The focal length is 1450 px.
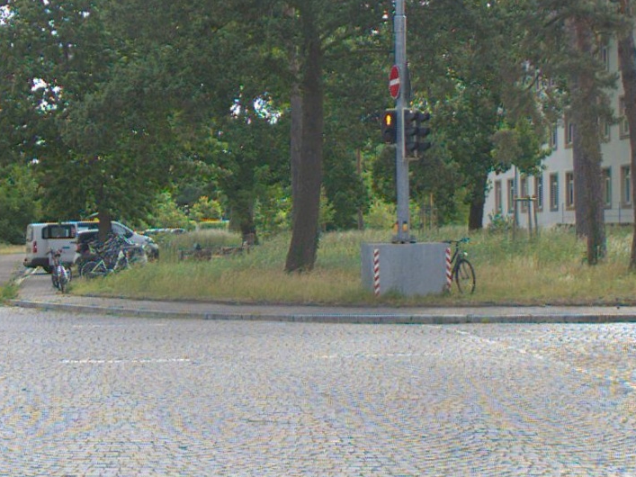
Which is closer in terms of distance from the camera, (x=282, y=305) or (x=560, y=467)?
(x=560, y=467)

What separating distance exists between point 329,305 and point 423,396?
13.7 m

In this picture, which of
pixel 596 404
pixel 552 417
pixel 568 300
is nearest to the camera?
pixel 552 417

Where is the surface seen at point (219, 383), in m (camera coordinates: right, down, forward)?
(-0.97, 1.37, 14.39)

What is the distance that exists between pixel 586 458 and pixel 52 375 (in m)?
7.02

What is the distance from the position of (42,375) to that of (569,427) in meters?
6.19

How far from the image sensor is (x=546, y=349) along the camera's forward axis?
17.8 meters

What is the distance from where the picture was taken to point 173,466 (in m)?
9.31

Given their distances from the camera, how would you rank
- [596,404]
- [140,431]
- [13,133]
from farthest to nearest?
1. [13,133]
2. [596,404]
3. [140,431]

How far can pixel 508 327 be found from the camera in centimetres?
2155

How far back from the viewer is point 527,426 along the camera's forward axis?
1139 cm

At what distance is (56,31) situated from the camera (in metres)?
43.3

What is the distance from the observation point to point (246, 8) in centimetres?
3393

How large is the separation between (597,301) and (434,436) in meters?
15.9

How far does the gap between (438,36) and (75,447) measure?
26.7 m

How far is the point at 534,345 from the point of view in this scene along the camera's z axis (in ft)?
60.4

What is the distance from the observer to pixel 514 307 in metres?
25.6

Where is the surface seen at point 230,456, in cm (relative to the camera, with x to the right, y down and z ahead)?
(-58, 139, 970)

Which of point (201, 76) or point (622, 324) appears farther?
point (201, 76)

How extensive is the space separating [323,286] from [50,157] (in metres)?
19.8

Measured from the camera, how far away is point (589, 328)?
20.9 metres

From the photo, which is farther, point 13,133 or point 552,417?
point 13,133

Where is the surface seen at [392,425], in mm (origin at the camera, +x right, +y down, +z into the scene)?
(569, 1380, 11457)
